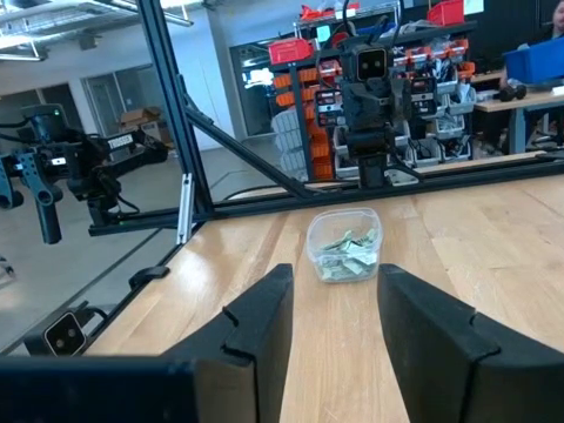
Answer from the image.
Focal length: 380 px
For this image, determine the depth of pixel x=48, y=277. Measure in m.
3.226
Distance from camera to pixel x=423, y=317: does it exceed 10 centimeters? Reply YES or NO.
NO
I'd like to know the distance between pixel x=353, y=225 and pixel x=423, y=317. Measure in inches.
21.0
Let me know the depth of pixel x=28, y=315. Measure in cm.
262.6
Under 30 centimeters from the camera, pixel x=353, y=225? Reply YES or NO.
NO
